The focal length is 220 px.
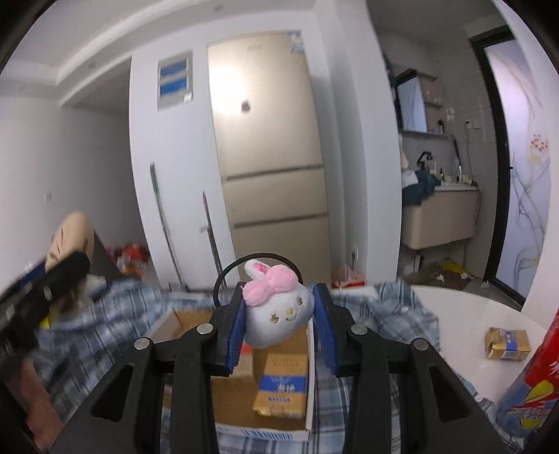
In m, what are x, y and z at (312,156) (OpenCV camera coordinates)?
(0.165, -0.376, 1.000)

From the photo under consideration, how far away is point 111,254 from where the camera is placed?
7.632 ft

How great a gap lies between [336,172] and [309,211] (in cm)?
64.6

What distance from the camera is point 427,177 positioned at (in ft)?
3.480

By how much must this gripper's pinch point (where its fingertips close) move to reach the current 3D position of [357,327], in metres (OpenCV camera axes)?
(0.032, 0.003, -0.050)

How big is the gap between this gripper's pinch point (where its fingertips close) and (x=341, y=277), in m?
1.469

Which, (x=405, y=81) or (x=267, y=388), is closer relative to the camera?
(x=267, y=388)

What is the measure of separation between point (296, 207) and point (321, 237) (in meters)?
0.208

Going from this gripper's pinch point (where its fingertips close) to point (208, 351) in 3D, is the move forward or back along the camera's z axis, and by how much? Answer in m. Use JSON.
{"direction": "back", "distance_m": 0.061}

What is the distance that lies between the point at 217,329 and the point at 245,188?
1014 millimetres

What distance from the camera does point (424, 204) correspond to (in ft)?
3.618

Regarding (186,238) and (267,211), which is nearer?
(267,211)

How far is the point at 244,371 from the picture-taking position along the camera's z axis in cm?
22.3

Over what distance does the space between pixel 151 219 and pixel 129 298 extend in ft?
4.741

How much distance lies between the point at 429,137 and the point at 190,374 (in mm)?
2083

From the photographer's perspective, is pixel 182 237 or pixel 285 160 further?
pixel 182 237

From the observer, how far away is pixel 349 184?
1.407 meters

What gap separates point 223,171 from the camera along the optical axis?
3.353 feet

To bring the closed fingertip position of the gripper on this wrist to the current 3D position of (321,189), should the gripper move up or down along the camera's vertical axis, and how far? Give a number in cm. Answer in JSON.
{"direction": "up", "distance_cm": 25.6}

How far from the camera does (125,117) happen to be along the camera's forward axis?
2523mm

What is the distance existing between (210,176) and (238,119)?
0.654 meters

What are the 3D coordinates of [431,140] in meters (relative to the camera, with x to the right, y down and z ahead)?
(1.331, -0.808, 1.393)

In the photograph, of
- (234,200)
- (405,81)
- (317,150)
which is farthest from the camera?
(405,81)

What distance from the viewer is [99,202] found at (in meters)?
2.150

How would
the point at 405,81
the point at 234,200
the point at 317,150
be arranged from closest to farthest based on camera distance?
the point at 317,150
the point at 234,200
the point at 405,81

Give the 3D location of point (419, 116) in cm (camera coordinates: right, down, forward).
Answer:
(121.0, -100.4, 134.8)

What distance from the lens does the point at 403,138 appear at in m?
1.402
